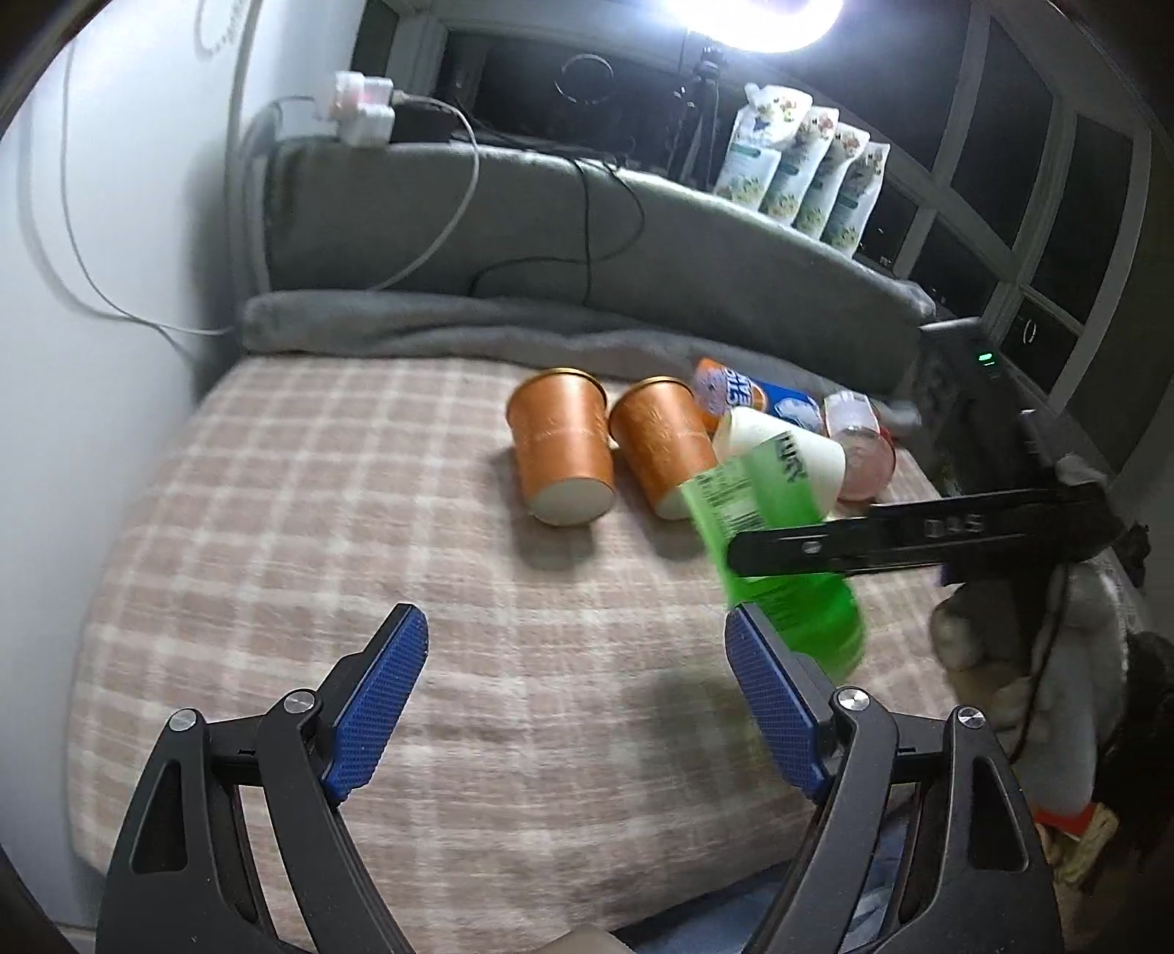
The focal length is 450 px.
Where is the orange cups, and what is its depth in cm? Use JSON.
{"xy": [560, 447], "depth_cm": 25.8}
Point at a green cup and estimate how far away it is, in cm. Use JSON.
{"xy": [810, 618], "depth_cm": 16.2}
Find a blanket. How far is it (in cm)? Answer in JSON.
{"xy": [331, 515], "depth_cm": 24.2}
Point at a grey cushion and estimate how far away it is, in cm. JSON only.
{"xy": [526, 216], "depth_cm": 35.5}
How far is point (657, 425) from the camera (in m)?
0.296
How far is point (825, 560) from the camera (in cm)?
14.1
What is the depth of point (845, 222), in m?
0.523
